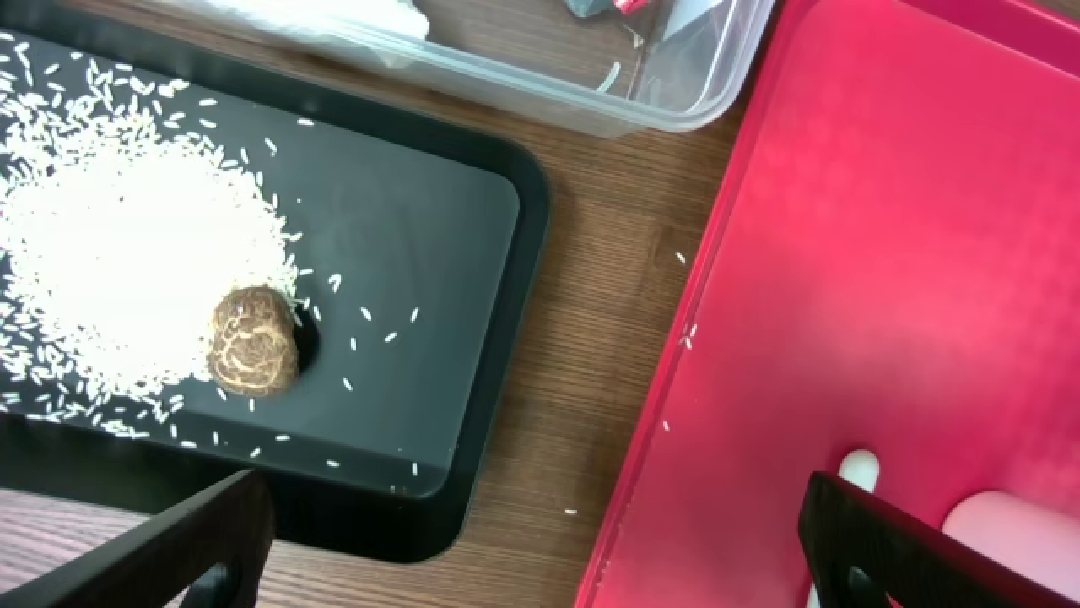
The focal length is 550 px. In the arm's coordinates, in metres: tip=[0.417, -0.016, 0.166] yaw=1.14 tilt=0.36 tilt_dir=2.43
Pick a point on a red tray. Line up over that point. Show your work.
Red tray: at (880, 306)
Spot straight below the gripper: (502, 337)
Offset right in the image ≈ 0.198 m
Offset up in the image ≈ 0.012 m
Image right, in the arm's axes = (cos(yaw), sin(yaw)) = (cos(1.14), sin(1.14)) = (0.418, 0.909)
Image up, in the arm's axes = (-sin(yaw), cos(yaw)) = (-0.909, 0.418)
Move = offset right · image right + offset up · image up = 0.198 · (0.418, 0.909) + 0.012 · (-0.909, 0.418) = (0.072, 0.185) m
New position = tip + move = (0.417, -0.016) + (0.072, 0.185) = (0.489, 0.169) m
Distance to move = √(0.072² + 0.185²) = 0.199 m
Lined up to begin with (within 0.02 m)? 0.199 ≥ 0.02, so no
